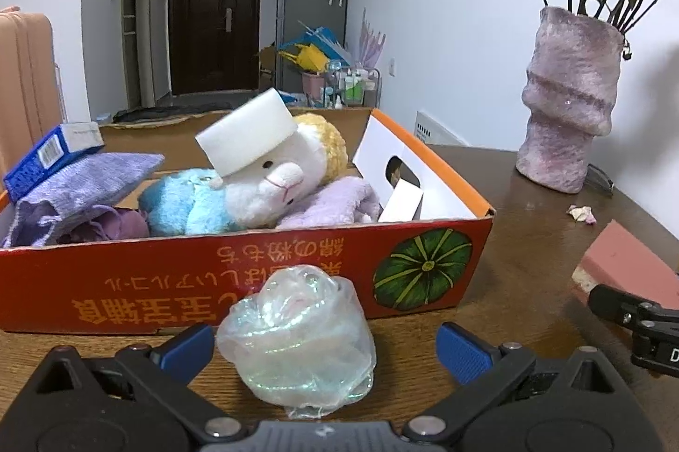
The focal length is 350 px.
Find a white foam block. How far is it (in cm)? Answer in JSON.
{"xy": [261, 124], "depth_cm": 19.4}
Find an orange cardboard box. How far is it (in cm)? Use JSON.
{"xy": [132, 286], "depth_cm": 15.6}
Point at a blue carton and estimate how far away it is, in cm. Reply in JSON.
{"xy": [69, 141], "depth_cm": 17.9}
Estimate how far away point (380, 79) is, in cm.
177.1
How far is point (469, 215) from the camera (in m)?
0.195
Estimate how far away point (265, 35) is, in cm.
388.1
